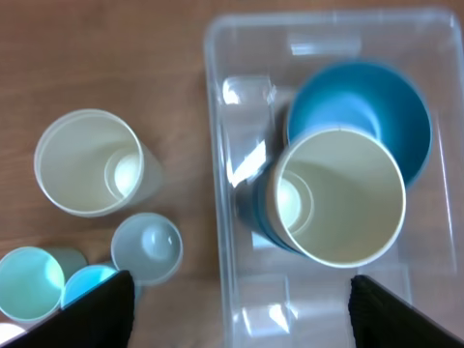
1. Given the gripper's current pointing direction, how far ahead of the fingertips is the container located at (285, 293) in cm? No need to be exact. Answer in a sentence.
That'd be 25 centimetres.
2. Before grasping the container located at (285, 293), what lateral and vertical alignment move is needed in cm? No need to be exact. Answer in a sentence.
It needs 6 centimetres right and 26 centimetres down.
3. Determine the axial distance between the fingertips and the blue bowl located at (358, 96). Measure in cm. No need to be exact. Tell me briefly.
34 centimetres forward.
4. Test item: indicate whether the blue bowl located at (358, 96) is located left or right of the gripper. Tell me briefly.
Looks like right.
